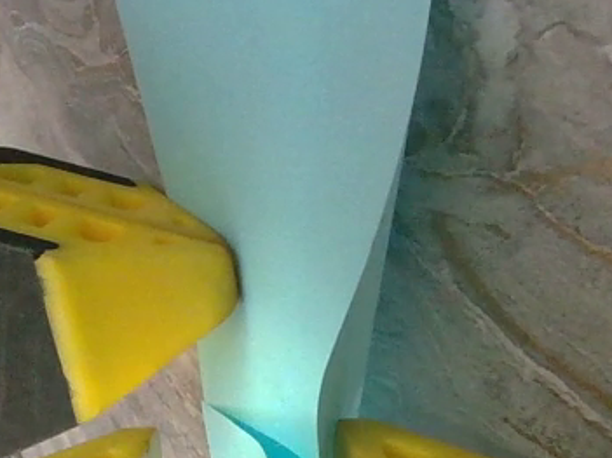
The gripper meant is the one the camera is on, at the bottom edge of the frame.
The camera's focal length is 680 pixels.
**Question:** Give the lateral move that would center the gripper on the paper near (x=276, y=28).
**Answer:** It's 0.2 inches right.

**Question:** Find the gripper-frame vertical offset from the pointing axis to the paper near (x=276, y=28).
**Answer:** Move the gripper 1.9 inches up.

